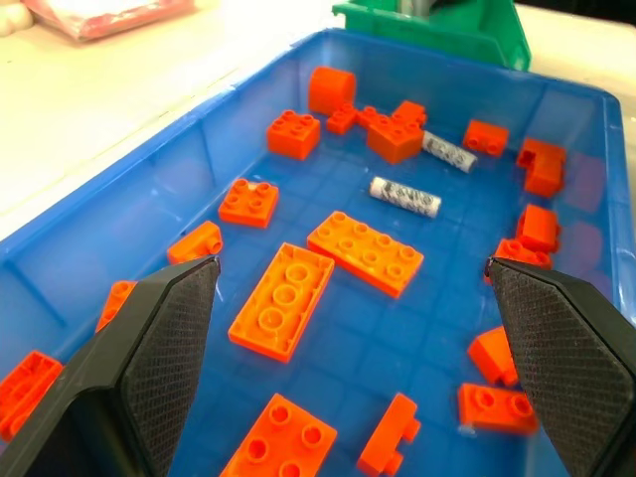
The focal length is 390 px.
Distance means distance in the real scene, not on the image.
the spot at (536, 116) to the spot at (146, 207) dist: 0.283 meters.
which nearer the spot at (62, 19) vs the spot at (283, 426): The spot at (283, 426).
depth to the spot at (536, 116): 0.294 meters.
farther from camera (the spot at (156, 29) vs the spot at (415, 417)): The spot at (156, 29).
